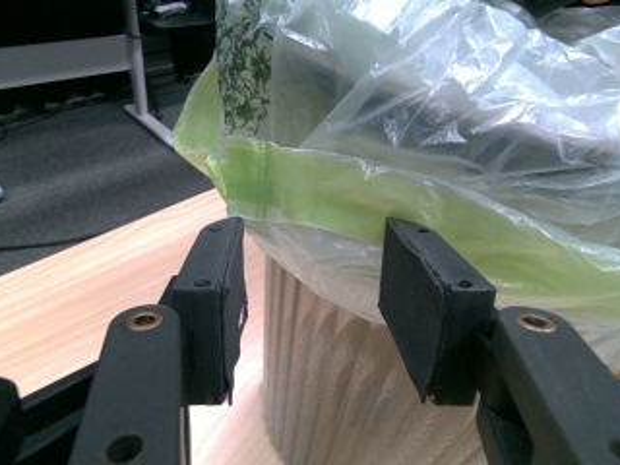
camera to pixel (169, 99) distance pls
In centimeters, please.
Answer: 225.9 cm
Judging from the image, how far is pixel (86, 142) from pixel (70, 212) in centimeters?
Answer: 52.1 cm
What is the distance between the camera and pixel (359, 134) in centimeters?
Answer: 10.9 cm
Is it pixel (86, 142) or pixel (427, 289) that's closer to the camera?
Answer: pixel (427, 289)
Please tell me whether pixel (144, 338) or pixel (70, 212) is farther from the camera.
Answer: pixel (70, 212)
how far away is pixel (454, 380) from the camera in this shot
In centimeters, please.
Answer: 8.2 cm
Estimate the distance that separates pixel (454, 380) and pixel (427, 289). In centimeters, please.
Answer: 1.8 cm
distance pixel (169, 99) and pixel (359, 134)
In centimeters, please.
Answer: 239.5 cm
